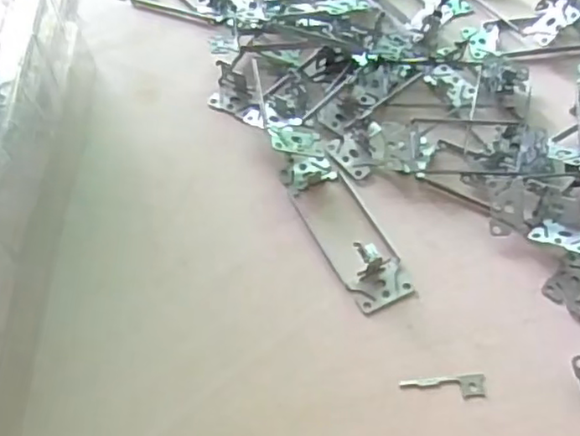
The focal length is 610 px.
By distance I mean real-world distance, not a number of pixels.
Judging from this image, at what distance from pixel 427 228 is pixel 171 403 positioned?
173 mm

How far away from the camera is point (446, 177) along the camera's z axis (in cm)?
37.7

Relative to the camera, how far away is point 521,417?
11.99 inches

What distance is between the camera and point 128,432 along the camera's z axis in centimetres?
29.9

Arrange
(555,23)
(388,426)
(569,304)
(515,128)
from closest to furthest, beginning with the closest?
(388,426) < (569,304) < (515,128) < (555,23)

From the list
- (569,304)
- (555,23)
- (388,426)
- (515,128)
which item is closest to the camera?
(388,426)

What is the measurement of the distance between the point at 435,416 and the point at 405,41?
25.1 cm

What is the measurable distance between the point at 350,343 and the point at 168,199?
142 millimetres

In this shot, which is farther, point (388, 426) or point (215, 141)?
point (215, 141)

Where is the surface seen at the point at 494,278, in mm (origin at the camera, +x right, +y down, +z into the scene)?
(116, 34, 346)

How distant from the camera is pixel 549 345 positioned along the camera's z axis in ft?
1.06

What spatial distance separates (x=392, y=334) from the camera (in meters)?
0.32

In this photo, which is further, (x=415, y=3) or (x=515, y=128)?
(x=415, y=3)

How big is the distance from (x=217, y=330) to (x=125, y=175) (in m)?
0.12

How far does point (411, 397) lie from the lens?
0.31m

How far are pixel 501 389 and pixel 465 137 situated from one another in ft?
0.52

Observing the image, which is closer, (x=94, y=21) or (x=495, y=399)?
(x=495, y=399)

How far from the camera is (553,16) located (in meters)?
0.43

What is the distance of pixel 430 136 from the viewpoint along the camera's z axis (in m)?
0.39

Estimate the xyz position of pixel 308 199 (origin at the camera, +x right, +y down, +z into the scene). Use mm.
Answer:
(11, -11, 370)

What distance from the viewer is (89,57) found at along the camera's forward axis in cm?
43.0

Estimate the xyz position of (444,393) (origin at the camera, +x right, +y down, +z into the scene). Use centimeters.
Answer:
(7.8, 8.8, 30.9)

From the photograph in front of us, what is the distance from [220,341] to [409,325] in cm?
10.0
